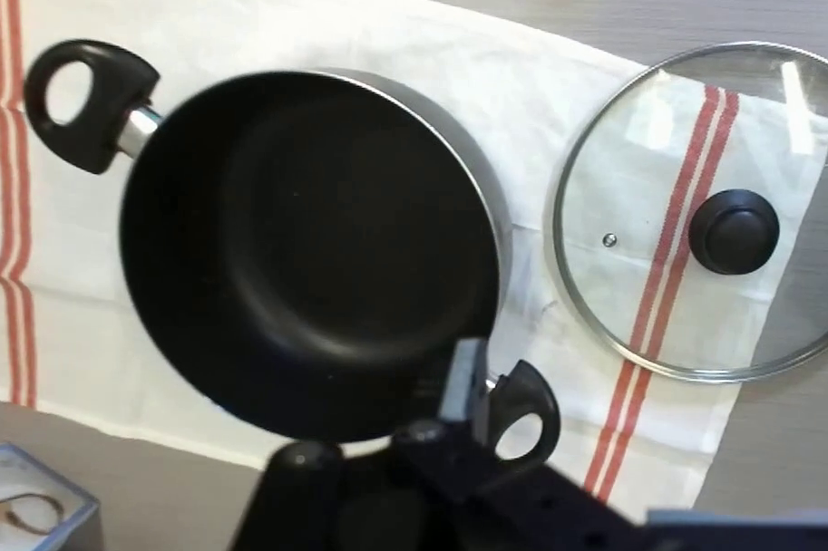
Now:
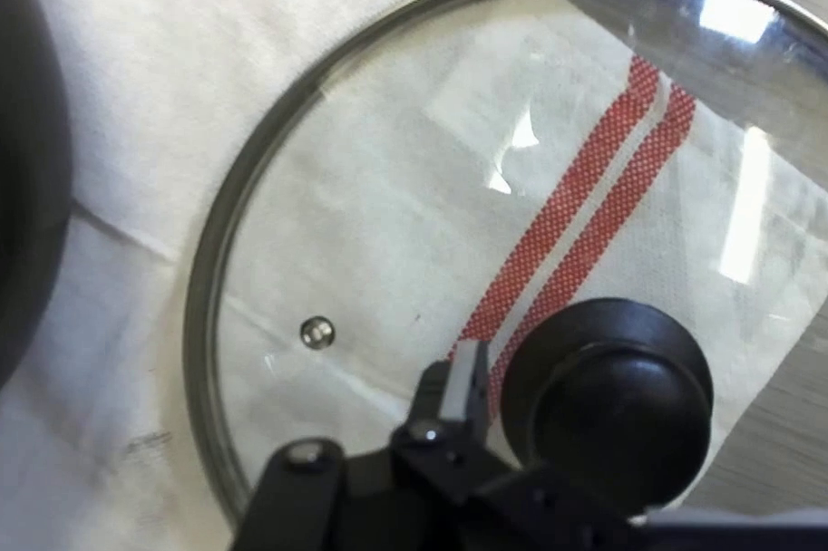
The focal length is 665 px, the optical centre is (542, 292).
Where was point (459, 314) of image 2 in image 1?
[661, 216]
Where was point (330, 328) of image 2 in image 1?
[614, 237]
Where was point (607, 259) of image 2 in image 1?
[718, 174]
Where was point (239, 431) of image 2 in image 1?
[583, 292]
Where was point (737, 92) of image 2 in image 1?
[758, 83]
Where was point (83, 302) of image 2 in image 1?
[510, 257]
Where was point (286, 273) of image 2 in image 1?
[586, 221]
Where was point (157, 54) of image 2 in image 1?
[514, 152]
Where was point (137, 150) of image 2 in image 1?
[516, 191]
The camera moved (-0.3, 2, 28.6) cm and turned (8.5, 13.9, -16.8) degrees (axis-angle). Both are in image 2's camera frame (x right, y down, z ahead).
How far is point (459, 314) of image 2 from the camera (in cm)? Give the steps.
Same point in image 1: (661, 216)
Lens distortion: small
Corrected for the turn = (661, 216) rotated by (-8.5, -13.9, 16.8) degrees = (502, 328)
Shift in x = 502 − 459 = 43 px
Pixels from centre = 502 − 542 = -40 px
Depth = (focal length × move right − pixels from centre × move ahead) ÷ shift = (665 × (-0.3) − (-40) × 28.6) ÷ 43 = (-199.5 − (-1144)) ÷ 43 = 944.5 ÷ 43 = 22.0 cm
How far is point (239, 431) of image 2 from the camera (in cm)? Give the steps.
Same point in image 1: (583, 292)
Lens distortion: small
Corrected for the turn = (583, 292) rotated by (-8.5, -13.9, 16.8) degrees = (405, 379)
Shift in x = 405 − 239 = 166 px
Pixels from centre = 405 − 542 = -137 px
Depth = (focal length × move right − pixels from centre × move ahead) ÷ shift = (665 × (-0.3) − (-137) × 28.6) ÷ 166 = (-199.5 − (-3918.2)) ÷ 166 = 3718.7 ÷ 166 = 22.4 cm
